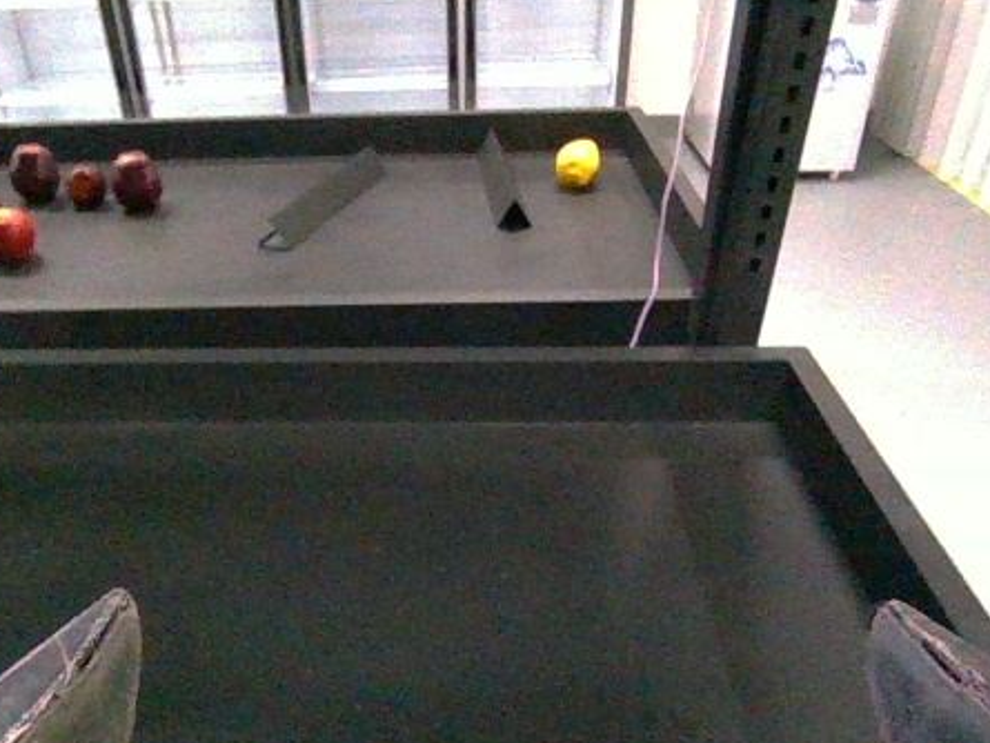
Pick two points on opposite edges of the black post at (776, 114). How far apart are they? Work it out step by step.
Real size ≈ 6.9 cm
Edges: (724, 101), (808, 122)
Size in the image = √((808 − 724)² + (122 − 101)²) = 87 px
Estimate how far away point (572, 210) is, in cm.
129.8
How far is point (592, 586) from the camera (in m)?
0.67
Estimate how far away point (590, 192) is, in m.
1.36
